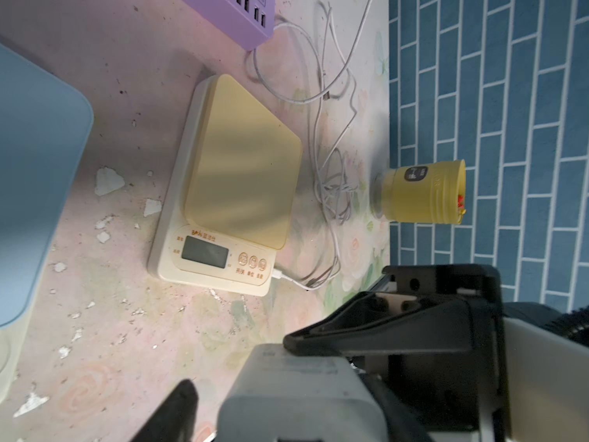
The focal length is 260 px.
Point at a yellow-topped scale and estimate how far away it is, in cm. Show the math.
Position in the image: (236, 164)
Endpoints: (206, 287), (257, 100)
Span in the image = sqrt((257 - 206)**2 + (287 - 100)**2) = 194 px
True span ~ 17.0 cm
Distance from the camera = focal length * true span / span in the image = 260 * 17.0 / 194 = 22.8 cm
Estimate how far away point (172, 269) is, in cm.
21.0
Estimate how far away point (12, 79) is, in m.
0.133
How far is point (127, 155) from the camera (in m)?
0.199
